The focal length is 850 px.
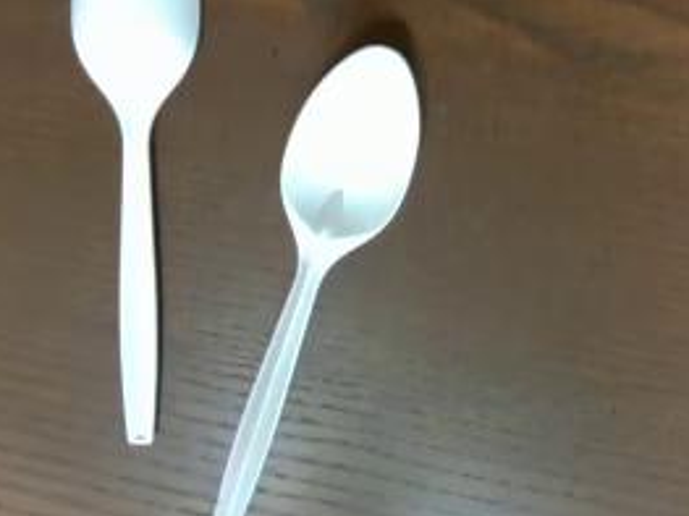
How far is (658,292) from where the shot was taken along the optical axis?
265 mm

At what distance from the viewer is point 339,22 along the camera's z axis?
258 millimetres

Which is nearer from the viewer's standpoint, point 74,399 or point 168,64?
point 168,64

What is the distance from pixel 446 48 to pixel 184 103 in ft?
0.265

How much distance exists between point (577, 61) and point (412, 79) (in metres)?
0.052

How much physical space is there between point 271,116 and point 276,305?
2.30 inches

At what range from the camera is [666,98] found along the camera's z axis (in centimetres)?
25.5

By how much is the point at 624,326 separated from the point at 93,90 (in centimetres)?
18.0

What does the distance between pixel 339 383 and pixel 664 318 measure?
0.107 meters

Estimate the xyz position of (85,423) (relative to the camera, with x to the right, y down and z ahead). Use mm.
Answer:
(-84, 54, 283)

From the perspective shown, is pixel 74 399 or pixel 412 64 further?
pixel 74 399

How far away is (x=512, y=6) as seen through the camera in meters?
0.254

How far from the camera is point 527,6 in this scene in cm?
25.4

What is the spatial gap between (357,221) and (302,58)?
0.051 meters

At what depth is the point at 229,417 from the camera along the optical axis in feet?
0.917

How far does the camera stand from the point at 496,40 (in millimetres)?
256

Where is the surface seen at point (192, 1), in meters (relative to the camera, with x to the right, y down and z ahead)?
(-0.044, -0.075, 0.256)

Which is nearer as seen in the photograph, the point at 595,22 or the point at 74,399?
the point at 595,22

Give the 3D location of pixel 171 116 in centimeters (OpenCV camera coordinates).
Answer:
(-5.2, -4.3, 26.5)

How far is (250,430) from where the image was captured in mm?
280

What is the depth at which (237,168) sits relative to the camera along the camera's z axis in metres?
0.266
